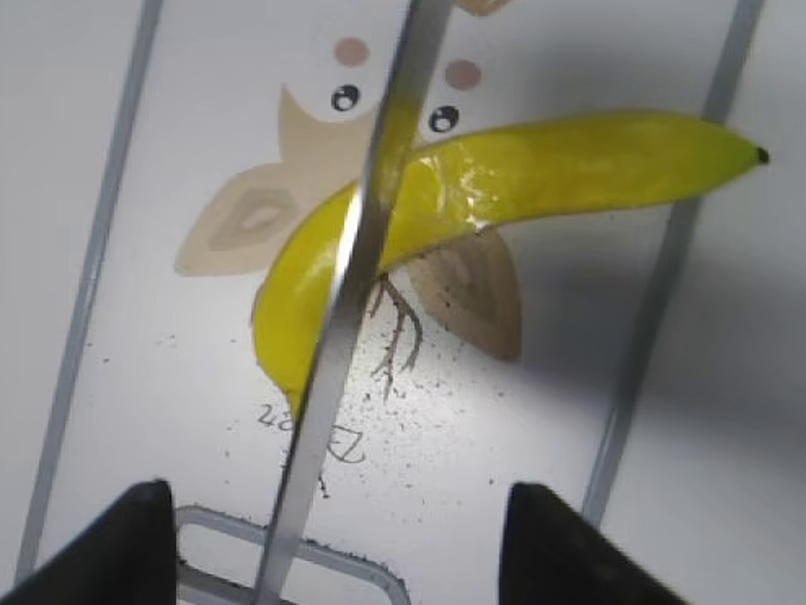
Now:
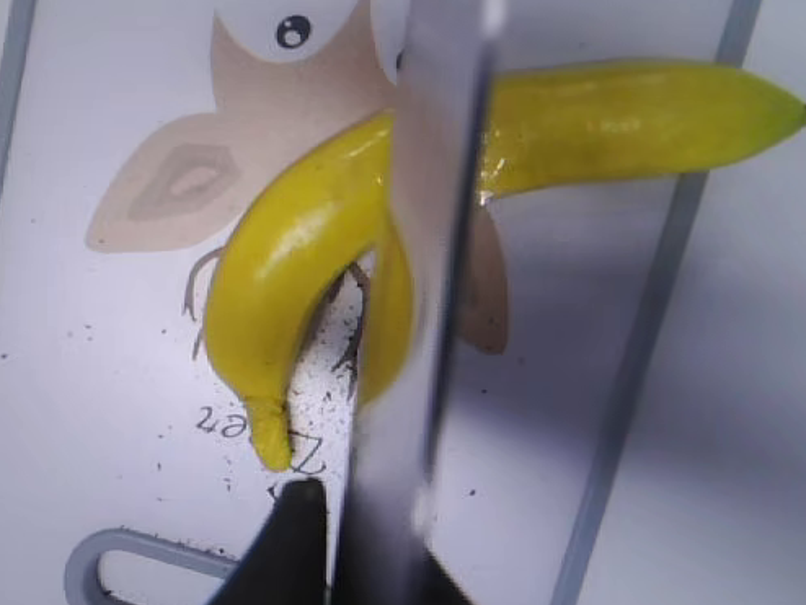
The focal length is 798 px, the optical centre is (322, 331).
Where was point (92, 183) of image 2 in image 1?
[180, 221]
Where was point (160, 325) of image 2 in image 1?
[230, 335]
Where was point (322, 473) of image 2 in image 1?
[361, 463]
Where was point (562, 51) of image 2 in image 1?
[562, 108]
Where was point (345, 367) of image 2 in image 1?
[382, 373]
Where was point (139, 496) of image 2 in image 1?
[210, 478]
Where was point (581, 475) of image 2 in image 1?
[585, 469]
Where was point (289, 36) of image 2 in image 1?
[342, 101]
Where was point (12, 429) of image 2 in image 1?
[112, 420]
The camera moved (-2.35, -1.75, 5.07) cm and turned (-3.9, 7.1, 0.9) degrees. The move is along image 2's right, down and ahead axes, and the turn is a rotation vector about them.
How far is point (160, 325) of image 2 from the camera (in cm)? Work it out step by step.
In image 1: (230, 335)
Lens distortion: small
Corrected for the turn = (230, 335) rotated by (3.9, -7.1, -0.9) degrees = (127, 282)
Parallax in y = 282 − 325 = -43 px
Pixels from centre = 282 − 331 = -49 px
Depth = (focal length × move down − pixels from centre × move ahead) / parallax = (798 × (-1.75) − (-49) × 5.07) / (-43) = (-1396.5 − (-248.43)) / (-43) = -1148.07 / (-43) = 26.7 cm
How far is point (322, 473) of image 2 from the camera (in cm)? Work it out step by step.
In image 1: (361, 463)
Lens distortion: small
Corrected for the turn = (361, 463) rotated by (3.9, -7.1, -0.9) degrees = (264, 408)
Parallax in y = 408 − 473 = -65 px
Pixels from centre = 408 − 331 = 77 px
Depth = (focal length × move down − pixels from centre × move ahead) / parallax = (798 × (-1.75) − 77 × 5.07) / (-65) = (-1396.5 − 390.39) / (-65) = -1786.89 / (-65) = 27.5 cm
